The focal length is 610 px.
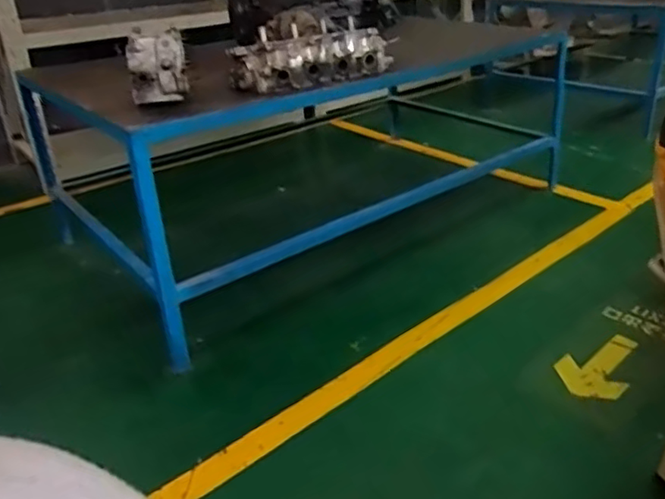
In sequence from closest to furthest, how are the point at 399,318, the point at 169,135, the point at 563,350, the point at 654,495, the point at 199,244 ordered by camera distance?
the point at 654,495 < the point at 169,135 < the point at 563,350 < the point at 399,318 < the point at 199,244

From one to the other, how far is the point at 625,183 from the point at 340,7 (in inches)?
60.38

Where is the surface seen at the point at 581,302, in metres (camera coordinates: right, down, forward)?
(0.812, 0.172, 1.934)

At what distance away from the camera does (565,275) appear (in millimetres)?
2108

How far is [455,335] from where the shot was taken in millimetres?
1867

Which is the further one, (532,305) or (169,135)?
(532,305)

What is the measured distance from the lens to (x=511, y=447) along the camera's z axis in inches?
57.62

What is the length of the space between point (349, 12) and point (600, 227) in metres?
1.338

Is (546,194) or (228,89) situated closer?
(228,89)

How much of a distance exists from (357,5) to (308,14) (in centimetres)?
21.2

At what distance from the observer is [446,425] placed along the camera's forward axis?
1517mm

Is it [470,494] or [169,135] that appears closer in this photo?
[470,494]

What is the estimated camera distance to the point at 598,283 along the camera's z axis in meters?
2.038

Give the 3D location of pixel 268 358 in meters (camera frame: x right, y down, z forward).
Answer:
(-0.196, 0.333, 1.950)

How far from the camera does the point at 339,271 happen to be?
92.16 inches

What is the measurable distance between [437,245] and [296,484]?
1.078 metres

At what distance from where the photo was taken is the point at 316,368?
1.929 metres

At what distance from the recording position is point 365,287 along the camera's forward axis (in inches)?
80.91

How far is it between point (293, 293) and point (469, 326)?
0.731 metres

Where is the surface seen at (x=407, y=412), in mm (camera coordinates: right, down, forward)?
(193, 408, 1564)

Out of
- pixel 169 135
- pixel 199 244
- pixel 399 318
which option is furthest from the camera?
pixel 199 244

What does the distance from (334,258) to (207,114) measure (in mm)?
892

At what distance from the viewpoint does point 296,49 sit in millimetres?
1757
